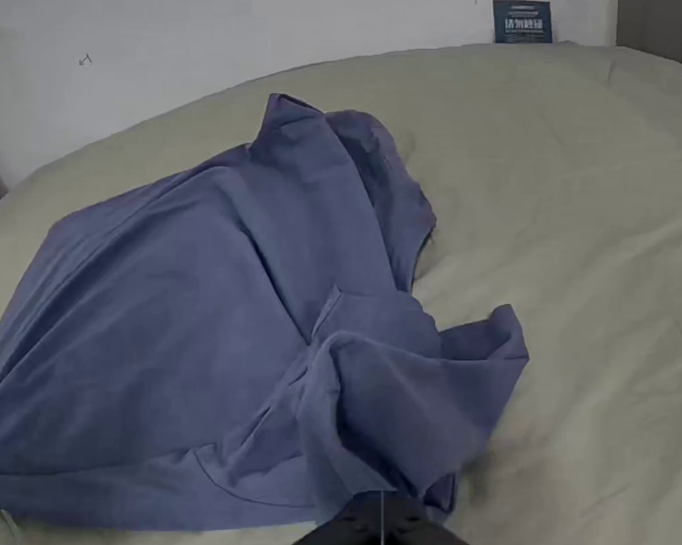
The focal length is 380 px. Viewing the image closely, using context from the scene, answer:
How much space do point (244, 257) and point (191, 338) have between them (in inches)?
2.97

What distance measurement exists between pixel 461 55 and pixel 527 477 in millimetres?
897

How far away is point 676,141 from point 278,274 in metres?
0.514

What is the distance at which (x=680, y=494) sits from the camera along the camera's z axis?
126mm

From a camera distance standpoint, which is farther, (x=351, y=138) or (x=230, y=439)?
(x=351, y=138)

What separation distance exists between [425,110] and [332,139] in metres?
0.197

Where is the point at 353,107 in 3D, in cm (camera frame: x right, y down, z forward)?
(1.4, -26.5, 58.5)

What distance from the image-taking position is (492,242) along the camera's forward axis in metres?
0.294

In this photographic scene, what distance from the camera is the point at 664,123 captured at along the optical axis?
0.390 meters

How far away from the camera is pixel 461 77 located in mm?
626

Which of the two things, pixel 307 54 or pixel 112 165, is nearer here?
pixel 112 165

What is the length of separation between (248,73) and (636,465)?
3.905ft

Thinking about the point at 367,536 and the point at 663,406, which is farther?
the point at 663,406

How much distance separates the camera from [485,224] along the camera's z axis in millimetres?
310

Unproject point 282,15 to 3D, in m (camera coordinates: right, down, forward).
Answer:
(-0.175, -0.710, 0.912)

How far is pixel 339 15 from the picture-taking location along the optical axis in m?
0.918

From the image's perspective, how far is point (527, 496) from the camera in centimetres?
15.8

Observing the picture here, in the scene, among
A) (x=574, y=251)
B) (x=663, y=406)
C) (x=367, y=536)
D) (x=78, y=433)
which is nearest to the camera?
(x=367, y=536)

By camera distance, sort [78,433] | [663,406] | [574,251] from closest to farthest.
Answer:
[663,406], [78,433], [574,251]

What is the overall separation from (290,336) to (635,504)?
0.745 ft

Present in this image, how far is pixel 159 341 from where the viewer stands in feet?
0.850

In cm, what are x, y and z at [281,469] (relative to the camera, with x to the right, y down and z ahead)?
(-3.4, 10.3, 18.5)

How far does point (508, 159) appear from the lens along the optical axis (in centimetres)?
38.0
